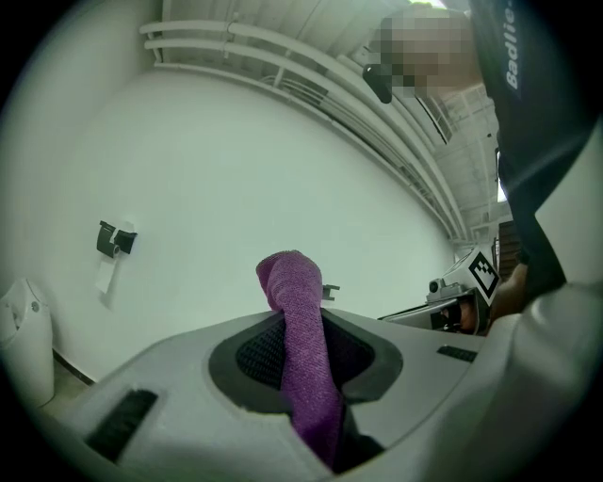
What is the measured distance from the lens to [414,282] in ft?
4.50

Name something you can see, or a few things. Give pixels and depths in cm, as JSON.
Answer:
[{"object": "purple cloth", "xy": [299, 325], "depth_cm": 8.9}]

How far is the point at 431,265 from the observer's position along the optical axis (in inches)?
67.58

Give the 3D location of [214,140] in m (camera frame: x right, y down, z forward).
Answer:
(-0.520, -0.607, 0.681)

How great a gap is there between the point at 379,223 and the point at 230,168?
1232 mm

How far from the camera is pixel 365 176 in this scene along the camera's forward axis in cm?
121.9

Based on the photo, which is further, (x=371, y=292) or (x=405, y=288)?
(x=405, y=288)

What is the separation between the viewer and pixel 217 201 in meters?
0.66

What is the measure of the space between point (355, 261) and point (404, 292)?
0.84m

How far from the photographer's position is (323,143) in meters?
1.05

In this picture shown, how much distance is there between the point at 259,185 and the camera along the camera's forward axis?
76.6 centimetres

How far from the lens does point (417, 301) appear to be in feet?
4.54

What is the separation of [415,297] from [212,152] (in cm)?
233.7

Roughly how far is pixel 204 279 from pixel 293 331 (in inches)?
26.43

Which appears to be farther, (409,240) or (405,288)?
(409,240)

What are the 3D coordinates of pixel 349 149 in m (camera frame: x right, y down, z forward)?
(0.469, -0.884, 1.197)

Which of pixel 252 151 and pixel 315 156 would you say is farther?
pixel 315 156

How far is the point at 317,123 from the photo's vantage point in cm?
107.9
